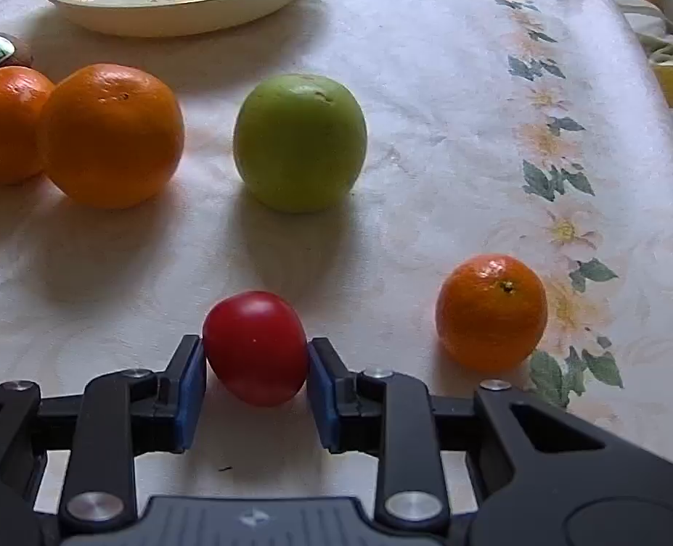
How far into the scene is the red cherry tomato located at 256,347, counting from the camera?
roughly 0.128 metres
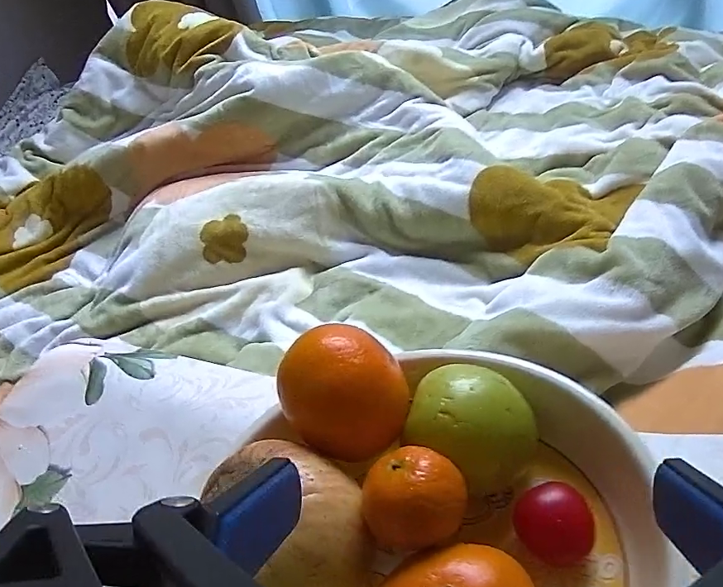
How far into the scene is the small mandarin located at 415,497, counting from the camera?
roughly 0.195 metres
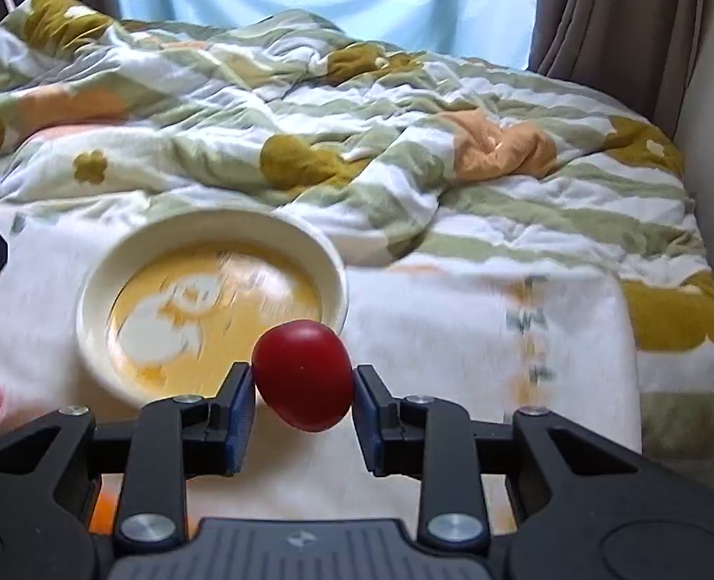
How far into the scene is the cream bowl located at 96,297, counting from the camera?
roughly 0.353 metres
